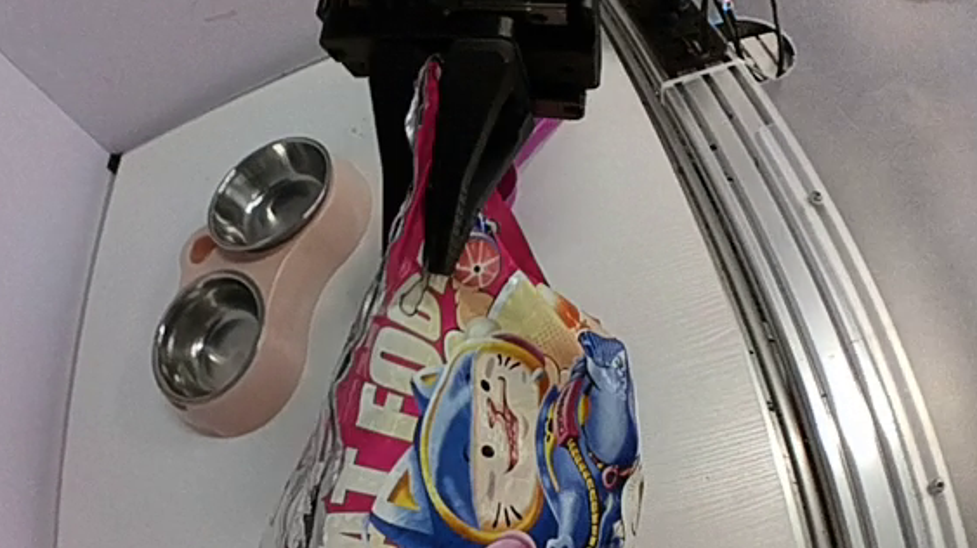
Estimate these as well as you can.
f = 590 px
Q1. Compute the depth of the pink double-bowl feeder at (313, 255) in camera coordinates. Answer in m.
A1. about 0.537 m

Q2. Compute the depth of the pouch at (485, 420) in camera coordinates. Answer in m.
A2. about 0.221 m

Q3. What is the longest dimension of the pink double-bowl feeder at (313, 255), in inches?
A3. about 11.8 in

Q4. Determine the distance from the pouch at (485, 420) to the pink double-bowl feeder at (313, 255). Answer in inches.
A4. about 13.7 in

